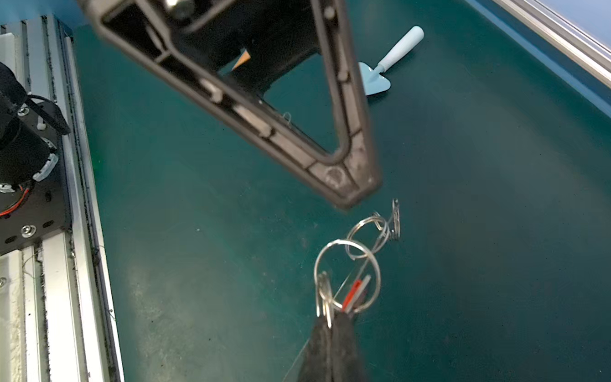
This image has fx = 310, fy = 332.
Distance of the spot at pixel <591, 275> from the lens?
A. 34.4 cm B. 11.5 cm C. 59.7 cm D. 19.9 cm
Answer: A.
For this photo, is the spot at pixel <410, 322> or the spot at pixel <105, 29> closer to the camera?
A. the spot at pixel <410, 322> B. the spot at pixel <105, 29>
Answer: B.
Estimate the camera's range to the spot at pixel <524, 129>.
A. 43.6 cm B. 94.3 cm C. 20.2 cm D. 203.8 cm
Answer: A.
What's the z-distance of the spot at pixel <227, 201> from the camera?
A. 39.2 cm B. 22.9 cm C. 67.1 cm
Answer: A.
